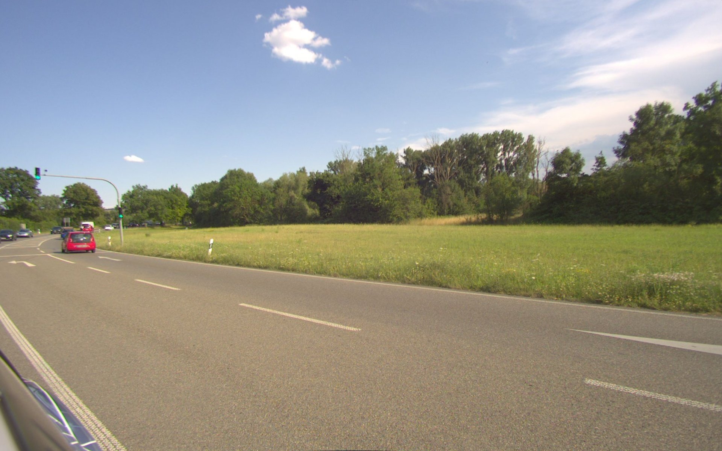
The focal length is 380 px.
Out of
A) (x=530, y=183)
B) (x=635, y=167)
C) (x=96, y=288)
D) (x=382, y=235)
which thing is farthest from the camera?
(x=530, y=183)

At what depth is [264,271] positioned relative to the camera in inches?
513

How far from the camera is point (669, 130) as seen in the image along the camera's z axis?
36.6m

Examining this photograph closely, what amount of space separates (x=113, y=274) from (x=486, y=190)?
136ft

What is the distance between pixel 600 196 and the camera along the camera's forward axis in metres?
36.8

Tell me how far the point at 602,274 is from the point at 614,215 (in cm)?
3340

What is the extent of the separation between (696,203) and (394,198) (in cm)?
3811

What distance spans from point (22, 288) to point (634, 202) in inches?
1664

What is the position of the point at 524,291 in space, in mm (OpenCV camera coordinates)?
(3514, 1369, 7811)

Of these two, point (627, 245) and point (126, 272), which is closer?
point (126, 272)

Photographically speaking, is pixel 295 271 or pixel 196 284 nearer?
pixel 196 284

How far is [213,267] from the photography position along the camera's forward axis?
15186 millimetres

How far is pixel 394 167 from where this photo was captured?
62.5m

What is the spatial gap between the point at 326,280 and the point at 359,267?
126 cm

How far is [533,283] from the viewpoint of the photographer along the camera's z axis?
7832 mm

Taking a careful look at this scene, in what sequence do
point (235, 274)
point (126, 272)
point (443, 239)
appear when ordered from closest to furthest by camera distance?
point (235, 274) < point (126, 272) < point (443, 239)

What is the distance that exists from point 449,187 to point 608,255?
6905 cm

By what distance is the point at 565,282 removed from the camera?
8.25 meters

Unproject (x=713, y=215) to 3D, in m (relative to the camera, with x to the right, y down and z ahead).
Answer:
(28.39, -0.64, 29.74)

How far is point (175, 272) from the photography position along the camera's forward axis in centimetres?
1338

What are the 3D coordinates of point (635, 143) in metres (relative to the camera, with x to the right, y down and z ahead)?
(26.95, -7.55, 36.11)

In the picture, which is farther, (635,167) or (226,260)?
(635,167)

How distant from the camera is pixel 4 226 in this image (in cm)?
6749
